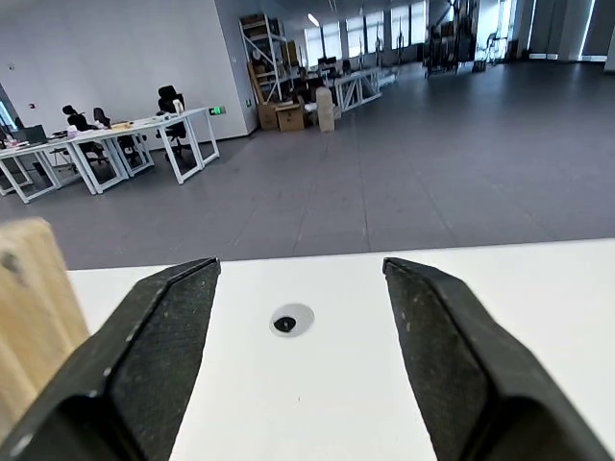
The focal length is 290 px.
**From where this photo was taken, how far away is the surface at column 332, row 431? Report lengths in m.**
Around 0.252 m.

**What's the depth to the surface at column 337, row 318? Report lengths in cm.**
The surface at column 337, row 318 sits about 35.8 cm away.

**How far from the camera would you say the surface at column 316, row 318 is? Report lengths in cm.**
Depth: 36.4 cm.

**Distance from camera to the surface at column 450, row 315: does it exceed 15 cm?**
no

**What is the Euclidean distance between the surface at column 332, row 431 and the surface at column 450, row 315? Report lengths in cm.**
~23.8 cm

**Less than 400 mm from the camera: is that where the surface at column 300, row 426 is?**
yes

